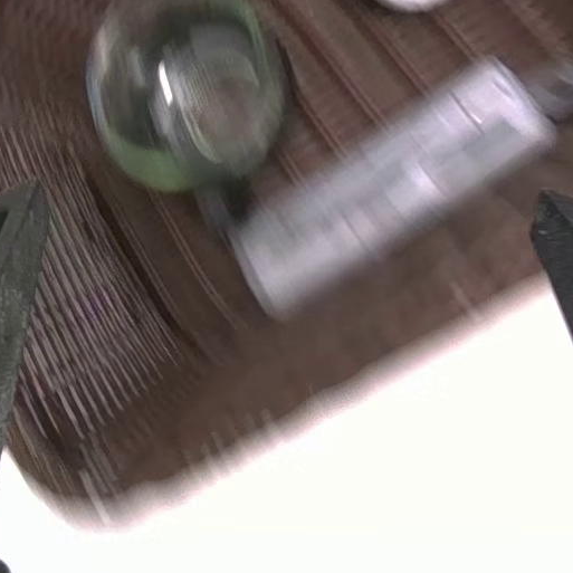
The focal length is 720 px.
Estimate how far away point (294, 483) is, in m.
0.319
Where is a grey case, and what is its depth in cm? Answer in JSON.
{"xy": [414, 164], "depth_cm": 29.4}
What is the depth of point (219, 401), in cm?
24.0
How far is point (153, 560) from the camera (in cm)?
34.5
